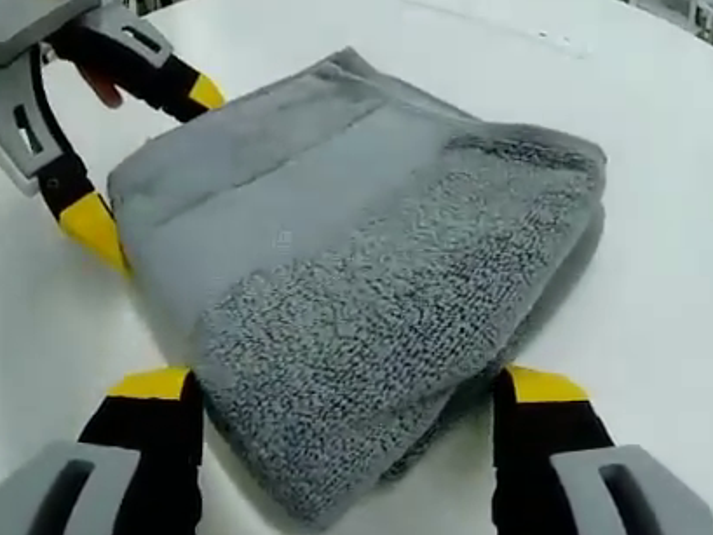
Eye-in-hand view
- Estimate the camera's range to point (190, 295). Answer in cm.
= 11.9
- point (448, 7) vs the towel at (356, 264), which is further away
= point (448, 7)
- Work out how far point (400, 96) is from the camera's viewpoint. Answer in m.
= 0.178
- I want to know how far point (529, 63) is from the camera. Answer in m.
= 0.286
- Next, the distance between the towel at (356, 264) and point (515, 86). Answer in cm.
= 24.0
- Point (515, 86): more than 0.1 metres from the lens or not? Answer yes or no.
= Yes
